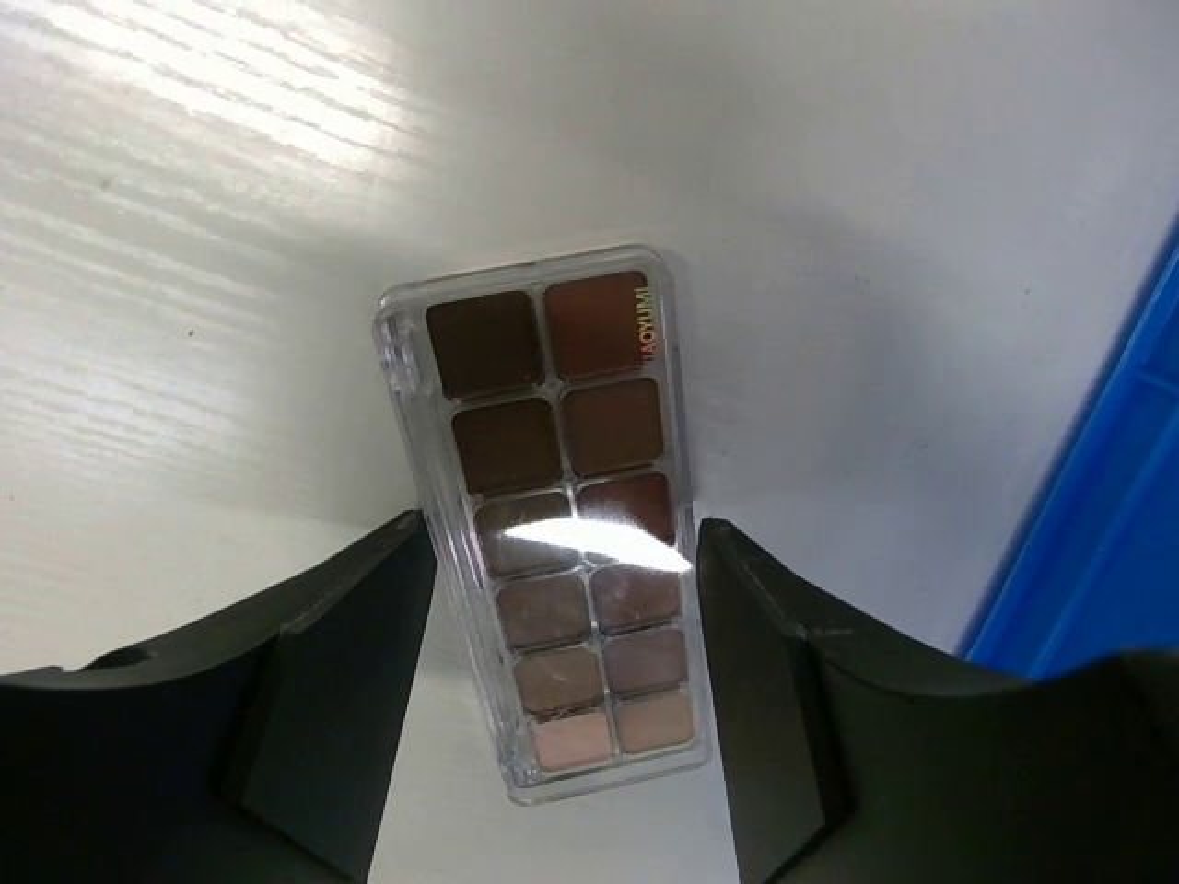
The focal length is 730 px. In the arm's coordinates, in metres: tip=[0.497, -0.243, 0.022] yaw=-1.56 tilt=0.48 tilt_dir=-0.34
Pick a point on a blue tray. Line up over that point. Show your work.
Blue tray: pixel (1091, 581)
Where the gripper would land: (559, 528)
Offset right in the picture ~ 0.117 m
Offset up in the picture ~ -0.015 m
Picture right, in the arm's axes = (cos(yaw), sin(yaw)) = (cos(-1.56), sin(-1.56)) = (0.011, -1.000)
Picture up, in the arm's axes = (-sin(yaw), cos(yaw)) = (1.000, 0.011)
Move = offset right * picture right + offset up * picture up = 0.117 * (0.011, -1.000) + (-0.015) * (1.000, 0.011) = (-0.014, -0.117) m
Goal = tip + move = (0.497, -0.243) + (-0.014, -0.117) = (0.483, -0.360) m
Distance to move = sqrt((-0.014)**2 + (-0.117)**2) = 0.118 m
Lined up already (within 0.02 m)? 0.118 >= 0.02, so no
